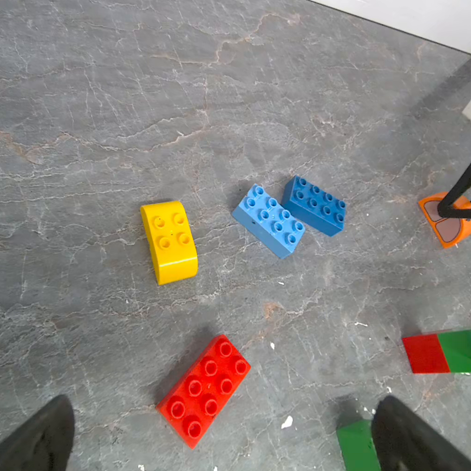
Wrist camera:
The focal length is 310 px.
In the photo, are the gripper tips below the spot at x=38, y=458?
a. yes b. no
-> b
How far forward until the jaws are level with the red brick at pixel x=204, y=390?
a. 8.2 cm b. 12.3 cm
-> a
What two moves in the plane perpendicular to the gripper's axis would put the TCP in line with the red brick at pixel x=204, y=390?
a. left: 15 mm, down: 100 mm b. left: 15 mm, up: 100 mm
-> a
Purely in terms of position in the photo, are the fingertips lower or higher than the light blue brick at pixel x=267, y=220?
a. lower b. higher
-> a
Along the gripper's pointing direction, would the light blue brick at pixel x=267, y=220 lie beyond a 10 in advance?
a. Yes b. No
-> b
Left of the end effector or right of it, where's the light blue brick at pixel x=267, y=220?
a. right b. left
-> a
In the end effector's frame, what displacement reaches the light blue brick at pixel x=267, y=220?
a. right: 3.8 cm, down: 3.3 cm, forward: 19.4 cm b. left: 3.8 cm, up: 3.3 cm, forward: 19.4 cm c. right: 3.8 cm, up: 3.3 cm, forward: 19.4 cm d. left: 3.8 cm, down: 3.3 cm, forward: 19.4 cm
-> a
